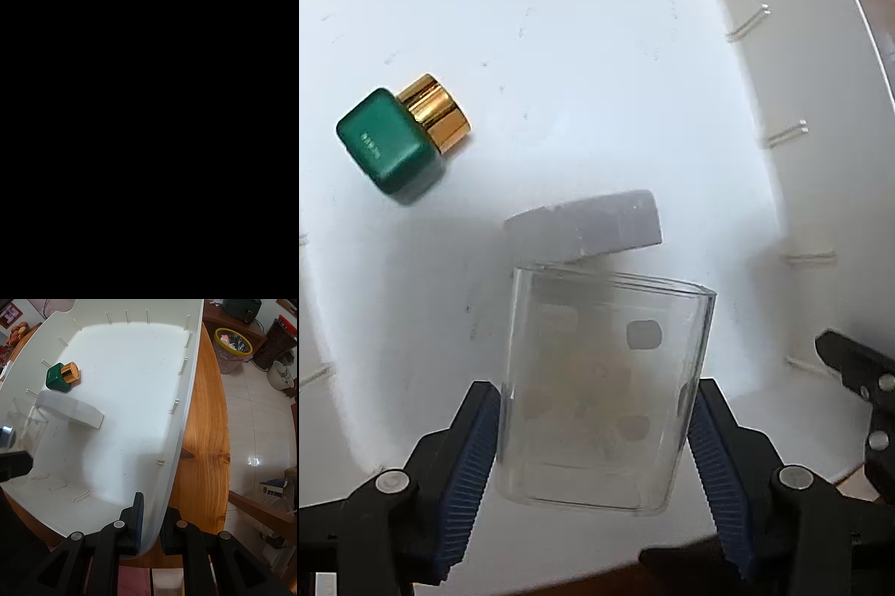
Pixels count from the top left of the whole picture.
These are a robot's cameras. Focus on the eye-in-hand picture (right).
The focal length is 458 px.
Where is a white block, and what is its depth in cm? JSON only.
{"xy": [585, 228], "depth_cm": 20.0}
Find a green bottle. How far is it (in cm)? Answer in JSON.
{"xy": [392, 143], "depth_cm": 14.9}
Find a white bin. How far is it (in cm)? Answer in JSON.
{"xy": [849, 76], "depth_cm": 14.7}
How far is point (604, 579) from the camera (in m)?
0.210
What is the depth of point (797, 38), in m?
0.167
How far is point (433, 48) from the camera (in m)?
0.185
